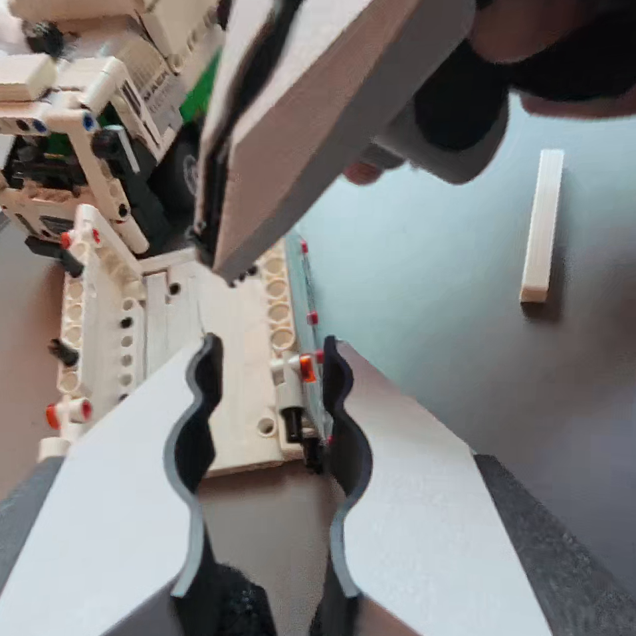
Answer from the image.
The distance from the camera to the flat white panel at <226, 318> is 19.8 centimetres.
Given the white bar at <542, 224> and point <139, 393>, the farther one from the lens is the white bar at <542, 224>.
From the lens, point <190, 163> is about 25.1 centimetres away.
